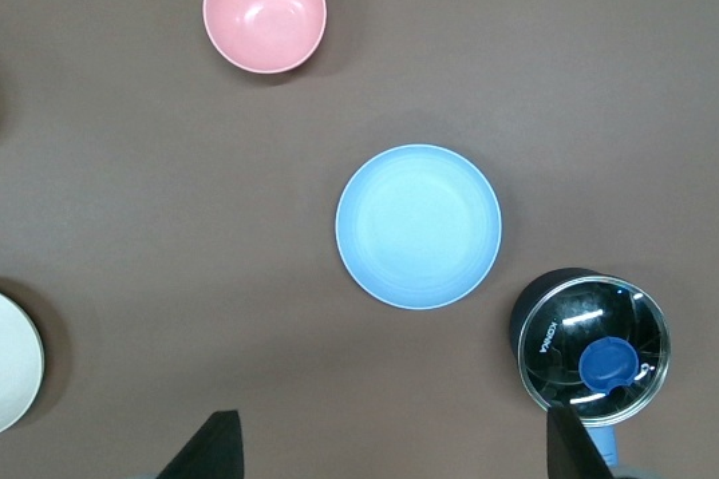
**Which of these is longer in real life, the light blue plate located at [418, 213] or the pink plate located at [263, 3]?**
light blue plate

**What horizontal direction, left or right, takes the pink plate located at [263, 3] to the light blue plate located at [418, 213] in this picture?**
right

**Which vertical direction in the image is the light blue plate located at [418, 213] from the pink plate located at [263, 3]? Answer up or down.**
down

